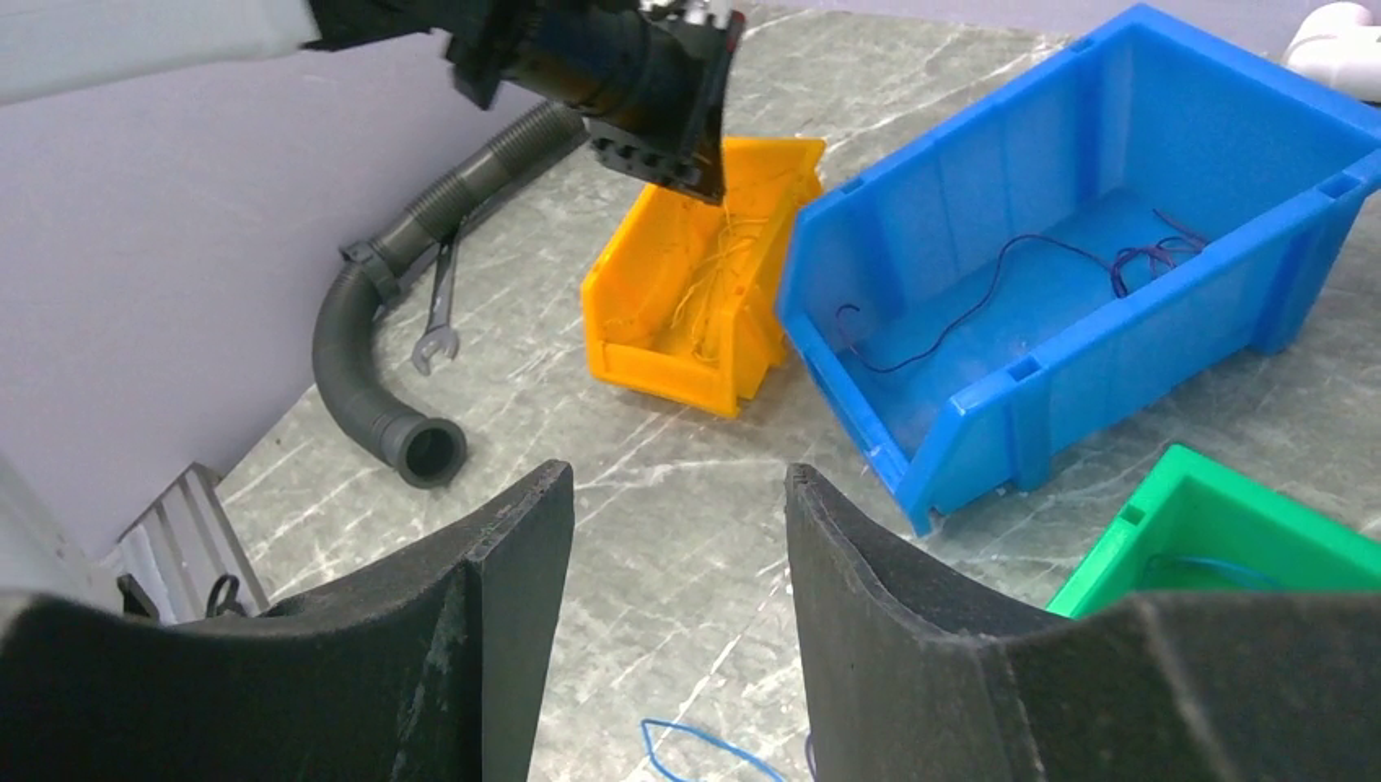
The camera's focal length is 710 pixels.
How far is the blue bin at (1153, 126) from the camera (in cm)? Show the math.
Real size ≈ 17.1 cm
Opposite edges: (1000, 88), (1179, 381)
Apparent size = √((1179 - 1000)² + (381 - 88)²) = 343 px
Depth = focal length × real size / apparent size = 710 × 17.1 / 343 = 35.4 cm
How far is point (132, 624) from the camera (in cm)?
3.9
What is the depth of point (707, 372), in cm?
42.7
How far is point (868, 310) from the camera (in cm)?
43.0
